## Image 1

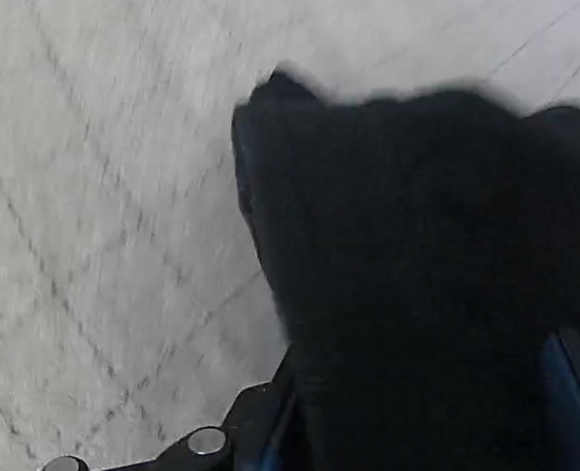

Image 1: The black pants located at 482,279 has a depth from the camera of 5 in.
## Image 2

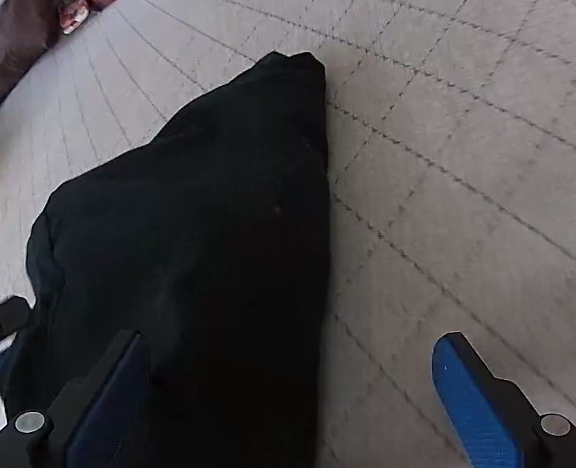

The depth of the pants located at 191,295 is 5 in.
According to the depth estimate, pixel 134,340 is 4 in from the camera.
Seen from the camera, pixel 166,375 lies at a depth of 5 in.
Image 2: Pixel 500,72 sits 6 in from the camera.
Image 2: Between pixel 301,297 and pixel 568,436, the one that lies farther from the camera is pixel 301,297.
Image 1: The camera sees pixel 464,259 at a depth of 5 in.
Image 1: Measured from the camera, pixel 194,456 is 3 in away.
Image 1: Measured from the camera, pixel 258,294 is 6 in away.
